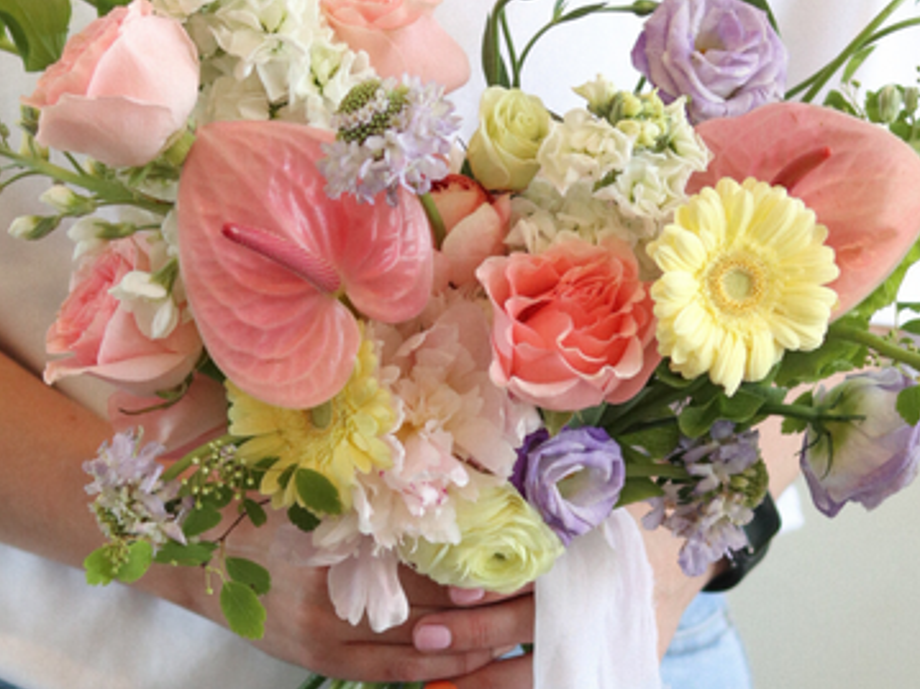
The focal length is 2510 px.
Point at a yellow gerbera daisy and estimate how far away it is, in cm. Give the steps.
Location: (741, 283)
Opposite edges: (711, 377), (772, 188)
Span in the image = sqrt((772 - 711)**2 + (377 - 188)**2) = 199 px
True span ~ 6.3 cm
Distance from the camera = focal length * true span / span in the image = 2510 * 6.3 / 199 = 79.5 cm
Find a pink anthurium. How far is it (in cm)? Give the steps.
Location: (290, 259)
Opposite edges: (221, 121), (349, 375)
Span in the image = sqrt((349 - 221)**2 + (375 - 121)**2) = 284 px
True span ~ 9.2 cm
Distance from the camera = focal length * true span / span in the image = 2510 * 9.2 / 284 = 81.3 cm
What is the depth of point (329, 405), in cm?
82.8
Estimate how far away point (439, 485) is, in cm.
82.7
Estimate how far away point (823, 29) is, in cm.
114.5
